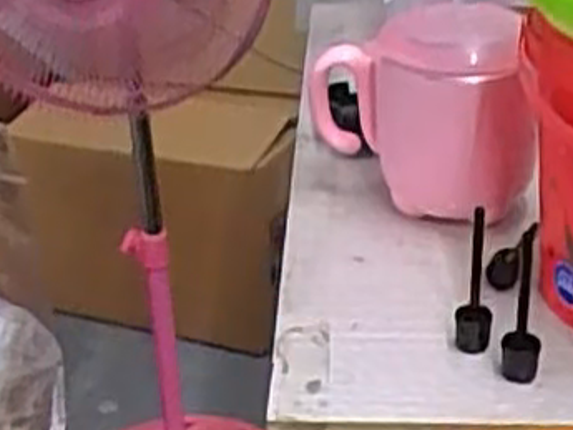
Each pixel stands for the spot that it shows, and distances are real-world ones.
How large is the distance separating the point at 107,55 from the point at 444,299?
2.103 ft

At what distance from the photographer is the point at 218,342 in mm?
1702

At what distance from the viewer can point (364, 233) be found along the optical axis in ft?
1.845

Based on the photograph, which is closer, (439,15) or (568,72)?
(568,72)

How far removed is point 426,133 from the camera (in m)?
0.558

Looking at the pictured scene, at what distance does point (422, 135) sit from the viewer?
560mm

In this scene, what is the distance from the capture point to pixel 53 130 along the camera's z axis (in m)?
1.614

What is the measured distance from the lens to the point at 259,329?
1649 mm

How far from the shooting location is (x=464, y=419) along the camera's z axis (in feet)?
1.449

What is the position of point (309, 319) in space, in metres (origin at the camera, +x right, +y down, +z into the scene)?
(0.010, 0.044, 0.497)

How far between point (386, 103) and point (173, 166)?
99.2cm

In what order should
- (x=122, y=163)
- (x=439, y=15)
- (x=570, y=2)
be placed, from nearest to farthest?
(x=570, y=2) → (x=439, y=15) → (x=122, y=163)

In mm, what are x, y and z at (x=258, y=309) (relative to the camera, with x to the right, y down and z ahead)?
(-39, 132, 1624)

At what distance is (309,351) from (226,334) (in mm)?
1210

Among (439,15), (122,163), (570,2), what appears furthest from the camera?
(122,163)

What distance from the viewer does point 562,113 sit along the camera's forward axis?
0.445m

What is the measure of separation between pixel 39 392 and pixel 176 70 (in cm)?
39.5

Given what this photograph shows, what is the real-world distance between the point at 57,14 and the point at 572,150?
0.710 meters

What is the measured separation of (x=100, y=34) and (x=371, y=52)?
1.807 feet

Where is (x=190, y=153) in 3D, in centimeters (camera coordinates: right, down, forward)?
(-12.7, -8.1, 152.5)

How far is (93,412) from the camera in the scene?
1.630 meters

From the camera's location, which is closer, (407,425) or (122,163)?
(407,425)

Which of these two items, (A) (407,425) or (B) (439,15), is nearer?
(A) (407,425)
